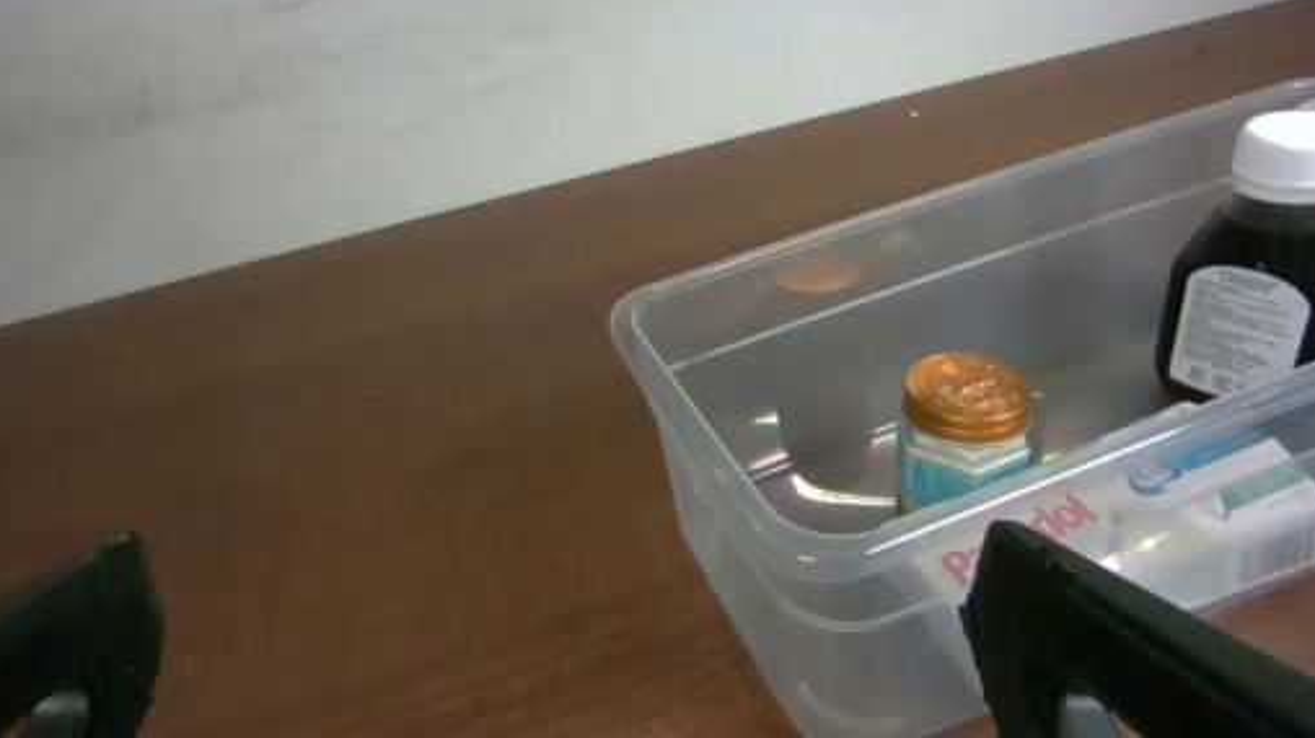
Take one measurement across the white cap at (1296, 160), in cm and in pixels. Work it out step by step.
True size ≈ 3.0 cm
Endpoints: (1296, 112), (1296, 203)
Apparent size = 203 - 112 = 91 px
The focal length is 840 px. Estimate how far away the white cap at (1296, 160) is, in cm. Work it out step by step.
Distance = focal length * true size / apparent size = 840 * 3.0 / 91 = 27.7 cm
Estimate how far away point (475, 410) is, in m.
0.413
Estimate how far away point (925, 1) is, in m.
0.637
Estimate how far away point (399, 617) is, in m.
0.312
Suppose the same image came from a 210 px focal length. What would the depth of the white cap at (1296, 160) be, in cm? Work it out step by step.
Distance = focal length * true size / apparent size = 210 * 3.0 / 91 = 6.9 cm
